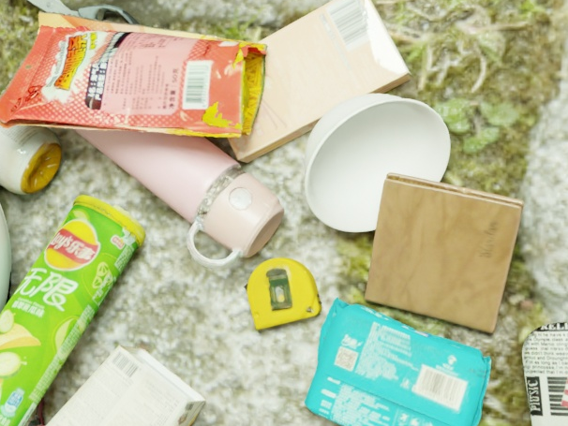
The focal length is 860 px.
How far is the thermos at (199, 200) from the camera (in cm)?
73.1
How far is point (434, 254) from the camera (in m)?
0.642
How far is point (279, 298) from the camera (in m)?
0.698
